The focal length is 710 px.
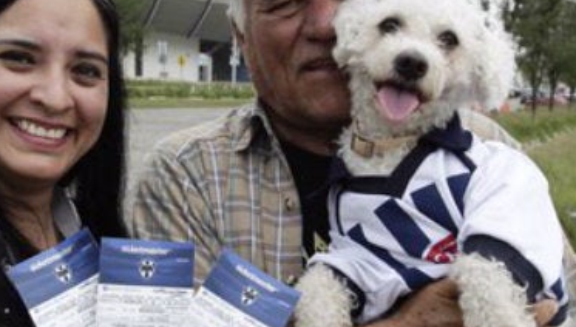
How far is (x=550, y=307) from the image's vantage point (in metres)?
1.79

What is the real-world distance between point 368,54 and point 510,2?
51.1ft

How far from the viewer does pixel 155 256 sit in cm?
139

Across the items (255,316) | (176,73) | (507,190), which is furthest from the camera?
(176,73)

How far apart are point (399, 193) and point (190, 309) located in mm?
700

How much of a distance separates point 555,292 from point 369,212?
1.60ft

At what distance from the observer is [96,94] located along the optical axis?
5.33 feet

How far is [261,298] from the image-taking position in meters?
1.41

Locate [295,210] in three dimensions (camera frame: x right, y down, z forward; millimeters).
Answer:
(18, 128, 1916)

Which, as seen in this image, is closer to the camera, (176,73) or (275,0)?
(275,0)

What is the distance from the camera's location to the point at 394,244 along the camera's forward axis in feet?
6.01

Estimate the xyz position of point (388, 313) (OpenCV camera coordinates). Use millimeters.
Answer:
(261, 399, 1891)

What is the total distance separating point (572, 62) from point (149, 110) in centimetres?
1459

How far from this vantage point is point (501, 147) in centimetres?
194

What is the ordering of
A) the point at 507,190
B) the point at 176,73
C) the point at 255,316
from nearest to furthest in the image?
the point at 255,316, the point at 507,190, the point at 176,73

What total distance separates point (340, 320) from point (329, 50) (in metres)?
0.79

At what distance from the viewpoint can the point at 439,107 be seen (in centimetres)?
205

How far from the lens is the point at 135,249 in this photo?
137 cm

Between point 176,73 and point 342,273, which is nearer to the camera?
point 342,273

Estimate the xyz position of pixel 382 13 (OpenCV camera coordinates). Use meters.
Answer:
(0.26, -0.42, 2.05)

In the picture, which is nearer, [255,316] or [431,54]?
[255,316]

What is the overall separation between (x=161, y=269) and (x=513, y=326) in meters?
0.85

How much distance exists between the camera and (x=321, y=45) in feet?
6.86
